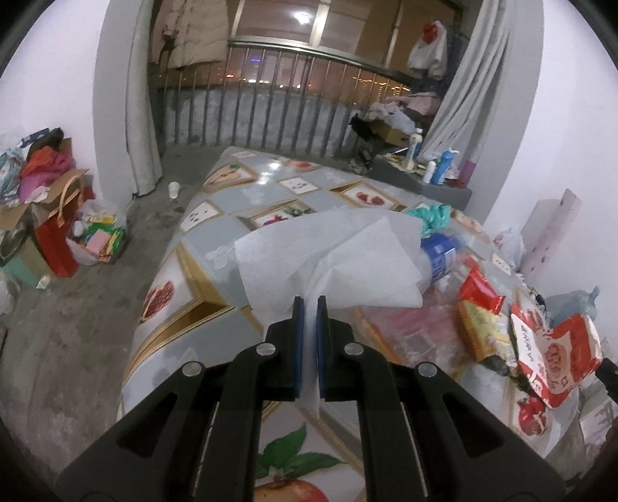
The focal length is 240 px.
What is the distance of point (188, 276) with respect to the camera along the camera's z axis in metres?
0.213

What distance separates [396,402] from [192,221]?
314 millimetres

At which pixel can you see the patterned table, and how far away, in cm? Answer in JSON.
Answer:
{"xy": [216, 247], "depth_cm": 25.5}

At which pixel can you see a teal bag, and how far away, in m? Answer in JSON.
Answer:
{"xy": [433, 216], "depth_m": 0.356}

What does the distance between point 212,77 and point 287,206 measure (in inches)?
82.12

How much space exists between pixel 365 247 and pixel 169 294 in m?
0.182

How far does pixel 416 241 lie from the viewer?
0.156 metres

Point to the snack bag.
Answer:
(556, 359)

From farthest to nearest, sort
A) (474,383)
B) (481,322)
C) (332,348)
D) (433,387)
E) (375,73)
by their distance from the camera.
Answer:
(375,73) → (481,322) → (474,383) → (332,348) → (433,387)

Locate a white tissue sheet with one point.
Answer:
(328,259)

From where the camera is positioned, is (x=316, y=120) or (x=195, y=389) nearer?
(x=195, y=389)

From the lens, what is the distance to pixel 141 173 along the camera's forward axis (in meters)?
1.028

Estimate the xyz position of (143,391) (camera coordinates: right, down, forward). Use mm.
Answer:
(-124, 108, 117)

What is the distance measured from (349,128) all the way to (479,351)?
233.3 centimetres

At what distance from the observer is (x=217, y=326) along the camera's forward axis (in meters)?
0.181

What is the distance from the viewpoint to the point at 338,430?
0.441 ft

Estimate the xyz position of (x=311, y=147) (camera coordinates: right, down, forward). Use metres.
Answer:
(0.010, -0.975, 2.229)

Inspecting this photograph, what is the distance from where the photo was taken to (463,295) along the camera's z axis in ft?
0.818

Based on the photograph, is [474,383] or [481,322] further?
[481,322]

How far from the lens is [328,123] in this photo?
2.094 m

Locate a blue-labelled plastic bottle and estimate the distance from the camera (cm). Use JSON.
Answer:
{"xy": [440, 251], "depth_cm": 23.8}

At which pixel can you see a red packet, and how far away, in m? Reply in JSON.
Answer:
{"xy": [483, 290], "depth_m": 0.245}

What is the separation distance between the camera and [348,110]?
2.010 metres
